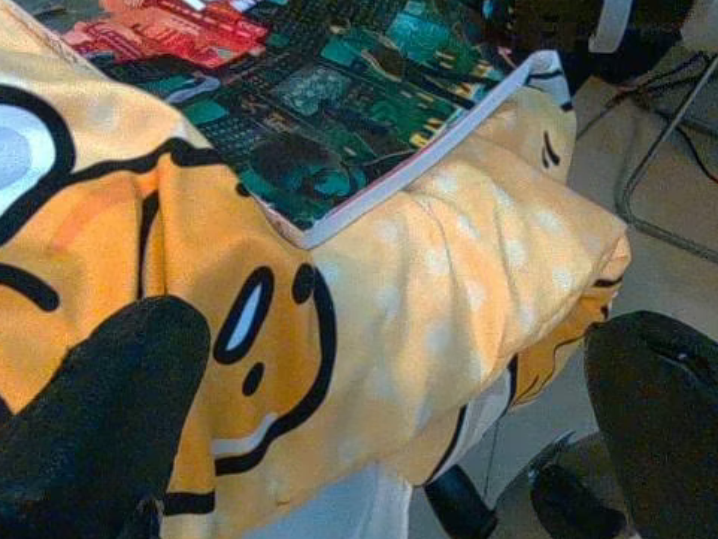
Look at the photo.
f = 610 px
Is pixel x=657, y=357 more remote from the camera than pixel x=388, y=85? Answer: No
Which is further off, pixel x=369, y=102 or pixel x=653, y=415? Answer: pixel x=369, y=102
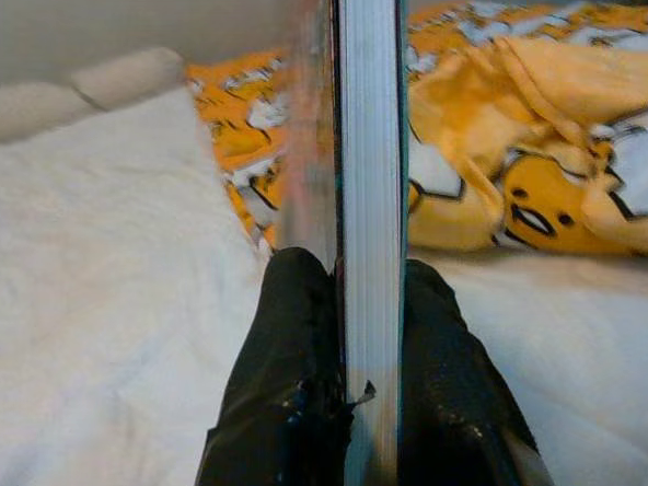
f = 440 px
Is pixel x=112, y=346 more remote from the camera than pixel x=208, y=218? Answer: No
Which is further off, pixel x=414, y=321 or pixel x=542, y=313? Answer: pixel x=542, y=313
